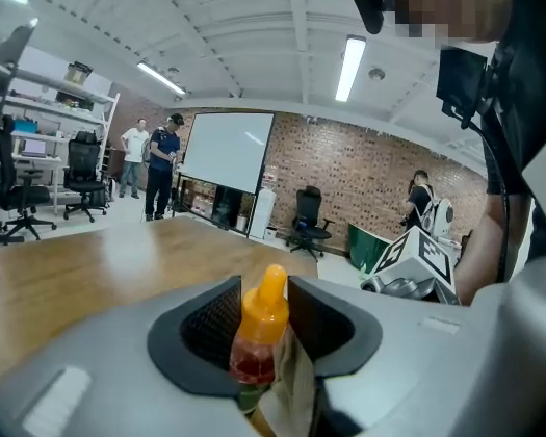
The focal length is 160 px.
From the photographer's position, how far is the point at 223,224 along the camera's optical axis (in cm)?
270.1

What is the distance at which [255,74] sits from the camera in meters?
2.192

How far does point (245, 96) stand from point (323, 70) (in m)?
1.803

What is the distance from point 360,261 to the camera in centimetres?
235.0

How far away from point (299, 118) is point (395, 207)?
2.539 metres

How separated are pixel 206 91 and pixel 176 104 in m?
0.965

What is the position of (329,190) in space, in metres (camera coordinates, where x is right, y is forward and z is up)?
(1.041, 2.792, 0.498)

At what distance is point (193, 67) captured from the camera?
6.607ft

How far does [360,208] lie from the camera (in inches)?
106.72

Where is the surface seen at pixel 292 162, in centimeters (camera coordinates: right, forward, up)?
(38.1, 284.9, 105.3)

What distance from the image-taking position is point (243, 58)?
1794 millimetres

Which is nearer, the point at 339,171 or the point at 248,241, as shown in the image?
the point at 248,241

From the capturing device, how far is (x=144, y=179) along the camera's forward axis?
3.565 metres

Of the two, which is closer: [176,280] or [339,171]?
[176,280]

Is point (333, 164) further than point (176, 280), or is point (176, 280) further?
point (333, 164)

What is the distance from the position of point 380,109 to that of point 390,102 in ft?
1.088

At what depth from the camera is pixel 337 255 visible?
2865 millimetres
